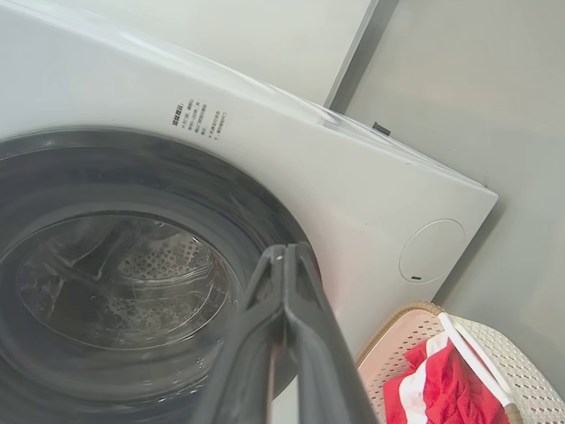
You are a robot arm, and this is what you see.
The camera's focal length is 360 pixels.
Q1. camera to the spot at (11, 175) distance pls
Reply in plain English.
A1. The spot at (11, 175) appears at a camera distance of 0.335 meters.

Q2. Which of the spot at (382, 3) and the spot at (147, 409) is the camera farther from? Reply in plain English.
A2. Of the pair the spot at (382, 3) and the spot at (147, 409), the one farther out is the spot at (382, 3).

Q3. Okay, the spot at (464, 32) versus the spot at (372, 197): which one's closer to the camera? Reply in plain English.
A3. In the comparison between the spot at (464, 32) and the spot at (372, 197), the closer to the camera is the spot at (372, 197).

Q4. Estimate how far from the lens the spot at (370, 257) is. Reply in plain English.
A4. From the viewpoint of this photo, the spot at (370, 257) is 0.480 meters away.

Q5. I want to know how far the spot at (189, 365) is from the camera. Reply in plain English.
A5. From the viewpoint of this photo, the spot at (189, 365) is 0.502 meters away.

